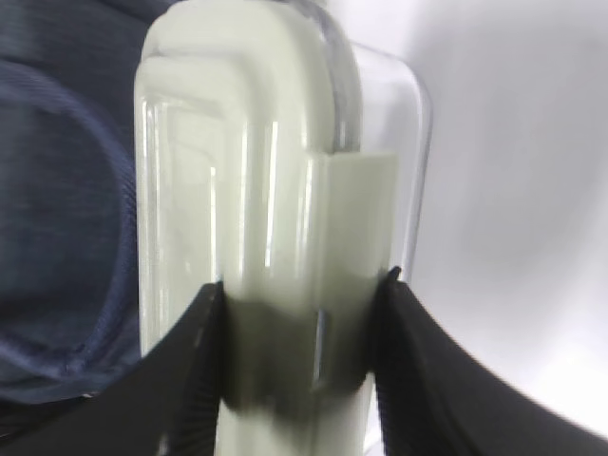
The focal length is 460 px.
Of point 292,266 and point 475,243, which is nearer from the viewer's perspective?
point 292,266

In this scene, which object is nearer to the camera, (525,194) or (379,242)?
(379,242)

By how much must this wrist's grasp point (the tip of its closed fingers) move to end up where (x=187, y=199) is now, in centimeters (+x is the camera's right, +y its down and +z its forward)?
(-3.1, -2.9, 0.6)

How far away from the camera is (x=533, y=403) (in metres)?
0.07

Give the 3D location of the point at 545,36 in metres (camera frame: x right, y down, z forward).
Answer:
(0.096, -0.070, 0.188)

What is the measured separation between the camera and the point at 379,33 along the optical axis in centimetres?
25.6

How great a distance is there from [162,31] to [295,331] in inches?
3.54

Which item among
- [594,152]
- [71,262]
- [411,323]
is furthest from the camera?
[71,262]

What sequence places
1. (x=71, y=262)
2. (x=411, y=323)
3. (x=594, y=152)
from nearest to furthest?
(x=411, y=323), (x=594, y=152), (x=71, y=262)

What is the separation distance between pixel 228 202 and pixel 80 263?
0.537ft

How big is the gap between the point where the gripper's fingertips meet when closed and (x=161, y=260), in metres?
0.05

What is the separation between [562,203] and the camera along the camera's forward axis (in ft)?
0.59

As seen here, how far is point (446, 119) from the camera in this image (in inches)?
8.78

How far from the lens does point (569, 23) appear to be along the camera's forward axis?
181 millimetres

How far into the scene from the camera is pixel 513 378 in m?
0.19

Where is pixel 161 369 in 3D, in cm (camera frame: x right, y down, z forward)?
(-2.4, 2.6, 7.7)

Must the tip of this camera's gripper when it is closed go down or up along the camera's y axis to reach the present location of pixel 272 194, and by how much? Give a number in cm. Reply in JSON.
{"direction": "up", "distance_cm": 2.9}

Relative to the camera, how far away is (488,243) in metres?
0.20

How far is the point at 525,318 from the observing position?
186 millimetres

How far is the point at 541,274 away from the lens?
0.600 ft

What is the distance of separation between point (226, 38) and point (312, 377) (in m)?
0.08

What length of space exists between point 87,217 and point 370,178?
180 mm

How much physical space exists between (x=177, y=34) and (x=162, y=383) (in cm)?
8.9

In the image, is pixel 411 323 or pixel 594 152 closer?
pixel 411 323

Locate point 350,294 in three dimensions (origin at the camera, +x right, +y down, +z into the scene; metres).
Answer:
(0.009, 0.018, 0.099)

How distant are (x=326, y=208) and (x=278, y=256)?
0.01m

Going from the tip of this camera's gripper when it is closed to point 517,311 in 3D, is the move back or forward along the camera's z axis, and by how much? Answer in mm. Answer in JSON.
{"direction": "forward", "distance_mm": 68}
